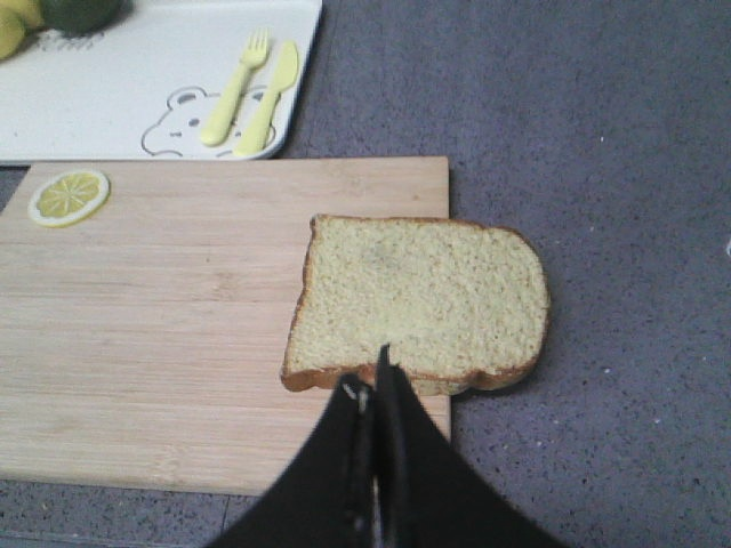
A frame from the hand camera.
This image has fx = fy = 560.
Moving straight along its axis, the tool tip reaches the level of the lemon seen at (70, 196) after 31 centimeters.
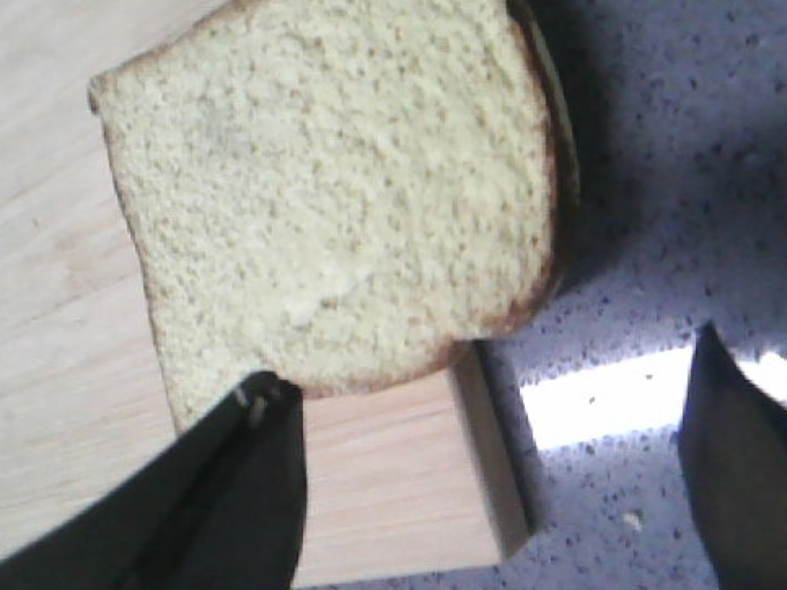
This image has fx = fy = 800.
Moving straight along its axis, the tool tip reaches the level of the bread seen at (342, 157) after 10 centimeters.
